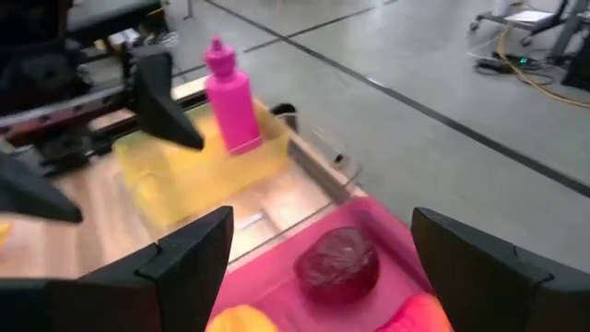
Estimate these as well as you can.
### Which is further off, the spot at 178,170 or the spot at 513,140?
the spot at 513,140

### What depth does the camera see the spot at 122,158 at?
approx. 50 cm

### Report the depth value at the spot at 394,107.
approx. 215 cm

### Which one is less deep in the scene, the spot at 372,299 or the spot at 472,28?
the spot at 372,299

### Q: distance between the spot at 241,209 and the spot at 122,158?
approx. 22 cm

### Tell me the distance from the viewpoint to the spot at 241,209.
approx. 46 cm

### The spot at 372,299 and the spot at 394,107: distance?
approx. 200 cm

